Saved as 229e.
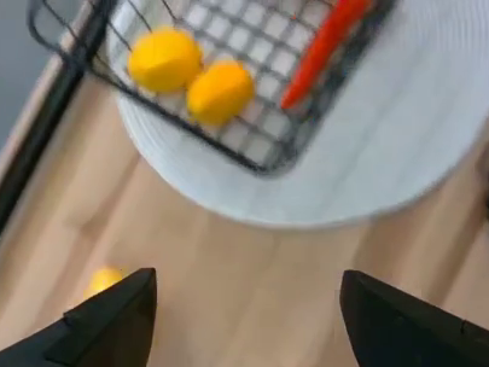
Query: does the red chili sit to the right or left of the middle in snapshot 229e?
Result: right
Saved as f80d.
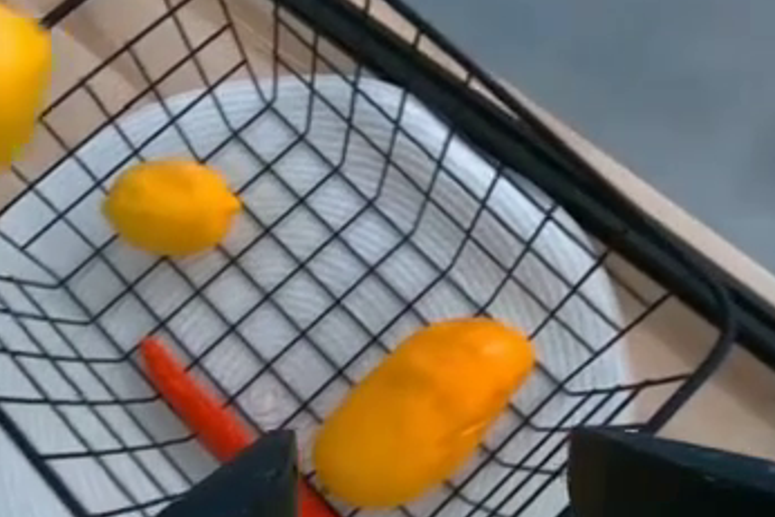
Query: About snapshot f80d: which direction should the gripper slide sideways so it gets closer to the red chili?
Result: left
